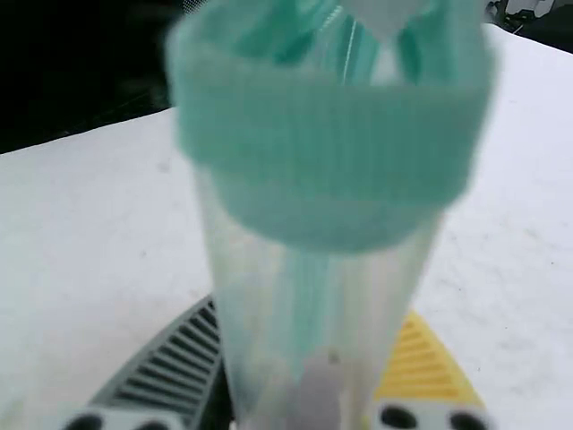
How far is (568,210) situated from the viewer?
315 mm

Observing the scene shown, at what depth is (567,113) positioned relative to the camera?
1.389 feet

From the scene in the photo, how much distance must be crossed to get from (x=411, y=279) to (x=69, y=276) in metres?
0.25

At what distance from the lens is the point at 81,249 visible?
1.082ft

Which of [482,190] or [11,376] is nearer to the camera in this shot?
[11,376]

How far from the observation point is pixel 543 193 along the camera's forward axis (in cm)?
33.3

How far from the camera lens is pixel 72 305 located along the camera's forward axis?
0.941 feet

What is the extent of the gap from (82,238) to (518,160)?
38.8cm

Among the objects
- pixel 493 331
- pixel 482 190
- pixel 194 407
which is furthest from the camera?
pixel 482 190

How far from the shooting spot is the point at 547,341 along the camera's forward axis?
236 millimetres

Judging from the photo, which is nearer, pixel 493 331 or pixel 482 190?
pixel 493 331

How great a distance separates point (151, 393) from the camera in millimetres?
82

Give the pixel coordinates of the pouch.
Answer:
(321, 179)

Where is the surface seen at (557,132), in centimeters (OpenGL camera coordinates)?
(26.8, 8.0, -39.9)

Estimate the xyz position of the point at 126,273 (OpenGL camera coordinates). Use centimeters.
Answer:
(-11.9, -4.5, -30.5)

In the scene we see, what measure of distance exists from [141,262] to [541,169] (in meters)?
0.35

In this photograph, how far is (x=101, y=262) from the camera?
12.49 inches

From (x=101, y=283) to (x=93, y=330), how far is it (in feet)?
0.13
